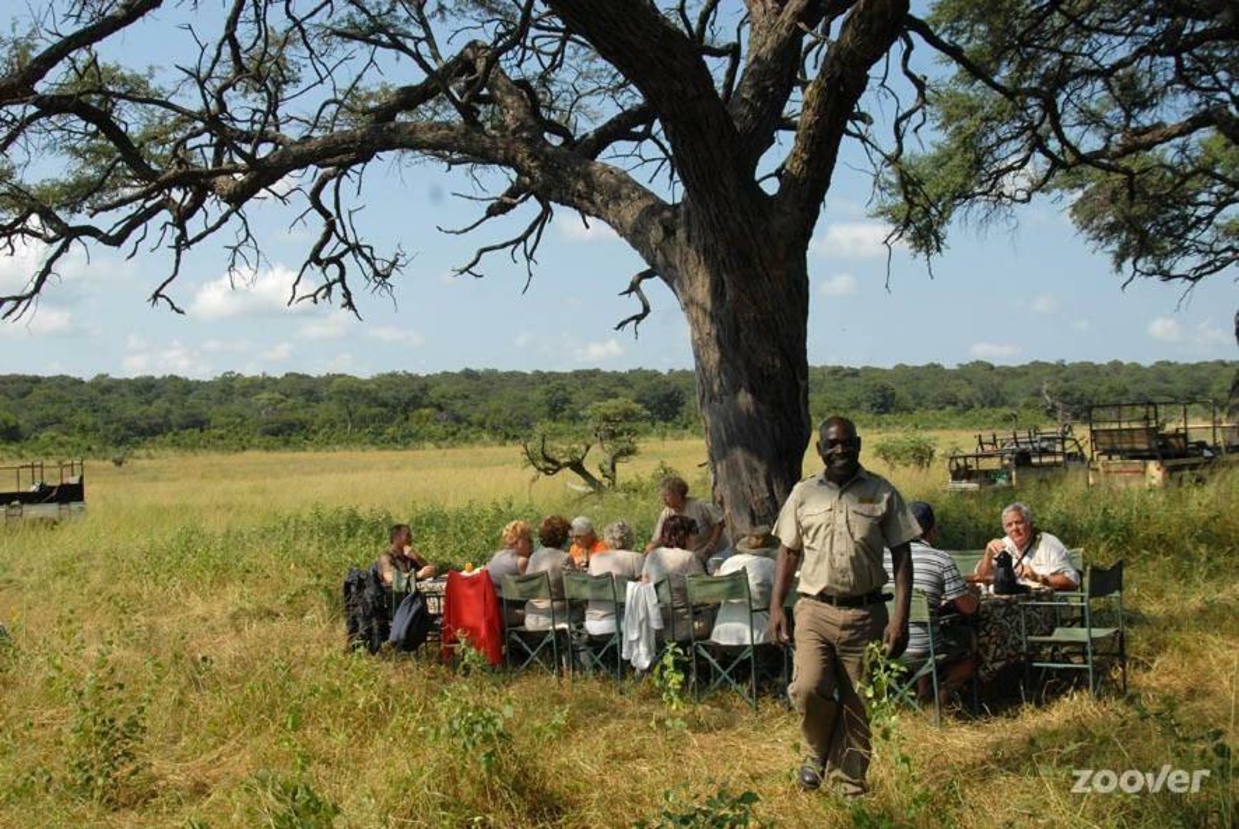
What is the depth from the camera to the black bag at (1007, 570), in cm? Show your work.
Edges: (1004, 550), (1004, 595)
Actual size parallel to the image plane: about 23.1 cm
Apparent size = 595 - 550 = 45 px
Focal length: about 1230 px
Distance = focal length * actual size / apparent size = 1230 * 23.1 / 45 = 631.4 cm
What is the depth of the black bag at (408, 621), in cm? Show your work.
Edges: (415, 591), (405, 651)
Actual size parallel to the image plane: about 35.9 cm
Apparent size = sqrt((415 - 405)^2 + (651 - 591)^2) = 61 px
Distance = focal length * actual size / apparent size = 1230 * 35.9 / 61 = 723.9 cm
